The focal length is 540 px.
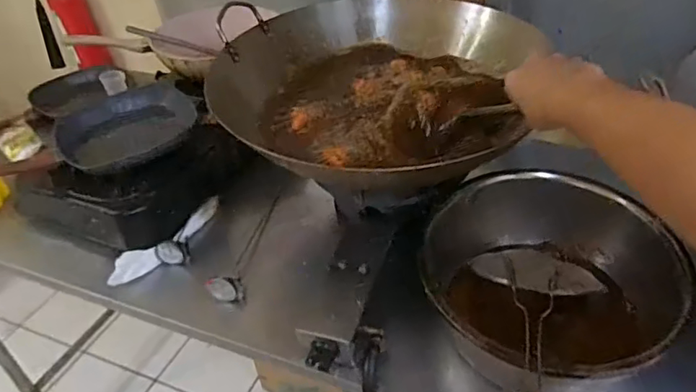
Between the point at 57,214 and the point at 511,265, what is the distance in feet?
2.543

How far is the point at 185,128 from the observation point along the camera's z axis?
103.3 centimetres

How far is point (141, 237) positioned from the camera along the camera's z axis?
1.012 m

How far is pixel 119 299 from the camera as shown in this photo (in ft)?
3.065

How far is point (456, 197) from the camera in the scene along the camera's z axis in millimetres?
879

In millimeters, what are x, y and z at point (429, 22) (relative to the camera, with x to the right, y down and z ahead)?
(165, -349, 1053)

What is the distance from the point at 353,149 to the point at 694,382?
0.528 m

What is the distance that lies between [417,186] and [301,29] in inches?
15.69

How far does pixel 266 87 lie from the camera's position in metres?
0.960

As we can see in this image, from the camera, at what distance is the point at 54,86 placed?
135.9 centimetres

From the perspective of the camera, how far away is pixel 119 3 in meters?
1.764

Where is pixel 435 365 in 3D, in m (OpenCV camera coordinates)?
(0.142, 0.266, 0.871)

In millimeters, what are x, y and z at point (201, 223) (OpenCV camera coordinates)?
(-266, 48, 1033)

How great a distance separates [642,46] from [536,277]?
36.11 inches

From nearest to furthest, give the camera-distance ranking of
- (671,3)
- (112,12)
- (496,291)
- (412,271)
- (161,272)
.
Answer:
(496,291) < (412,271) < (161,272) < (671,3) < (112,12)

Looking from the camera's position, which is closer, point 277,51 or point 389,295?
point 389,295

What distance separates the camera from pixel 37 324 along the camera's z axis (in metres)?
1.838

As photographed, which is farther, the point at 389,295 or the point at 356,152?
the point at 389,295

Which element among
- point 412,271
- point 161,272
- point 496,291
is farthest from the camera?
point 161,272

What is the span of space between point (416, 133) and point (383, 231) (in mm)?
172

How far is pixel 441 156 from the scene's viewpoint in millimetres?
838

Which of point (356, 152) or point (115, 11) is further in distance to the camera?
point (115, 11)

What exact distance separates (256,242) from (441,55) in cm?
51.6
